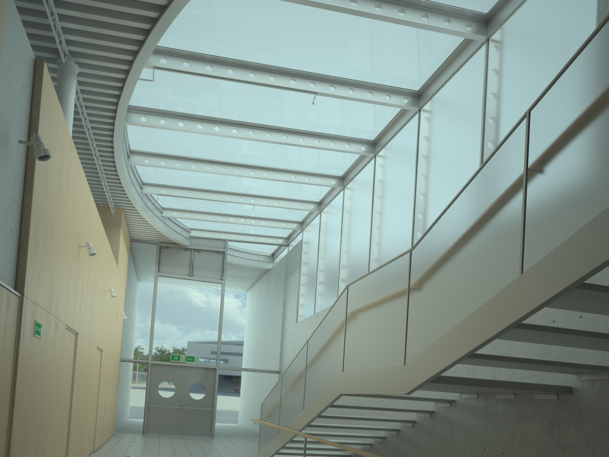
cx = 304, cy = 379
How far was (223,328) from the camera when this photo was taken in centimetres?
1546

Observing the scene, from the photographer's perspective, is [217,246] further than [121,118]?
Yes

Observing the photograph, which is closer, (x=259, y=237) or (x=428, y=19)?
(x=428, y=19)

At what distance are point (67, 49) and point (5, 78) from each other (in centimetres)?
295

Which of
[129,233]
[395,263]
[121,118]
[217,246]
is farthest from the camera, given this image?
[217,246]

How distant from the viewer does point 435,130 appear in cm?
735

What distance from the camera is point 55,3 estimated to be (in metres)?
5.31

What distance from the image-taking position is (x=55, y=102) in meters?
4.89

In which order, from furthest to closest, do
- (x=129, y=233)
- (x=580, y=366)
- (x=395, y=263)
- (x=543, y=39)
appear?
(x=129, y=233)
(x=543, y=39)
(x=395, y=263)
(x=580, y=366)

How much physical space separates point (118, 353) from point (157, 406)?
1978 millimetres

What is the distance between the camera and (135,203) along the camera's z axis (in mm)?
11386

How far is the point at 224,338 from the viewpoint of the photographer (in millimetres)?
15460

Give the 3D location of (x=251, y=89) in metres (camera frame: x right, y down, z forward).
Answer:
(-0.81, -4.43, 7.72)

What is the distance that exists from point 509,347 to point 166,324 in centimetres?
1158

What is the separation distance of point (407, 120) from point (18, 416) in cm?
724

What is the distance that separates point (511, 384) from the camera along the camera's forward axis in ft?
14.2

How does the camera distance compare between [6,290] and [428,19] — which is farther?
[428,19]

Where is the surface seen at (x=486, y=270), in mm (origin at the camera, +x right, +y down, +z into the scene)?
(1181, -710, 3284)

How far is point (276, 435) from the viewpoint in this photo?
8.72m

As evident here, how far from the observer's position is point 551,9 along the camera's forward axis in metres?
5.17

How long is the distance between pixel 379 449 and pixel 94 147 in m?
7.04

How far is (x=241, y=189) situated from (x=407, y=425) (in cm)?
746

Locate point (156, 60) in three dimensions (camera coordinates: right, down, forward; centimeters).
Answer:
(-199, -428, 679)
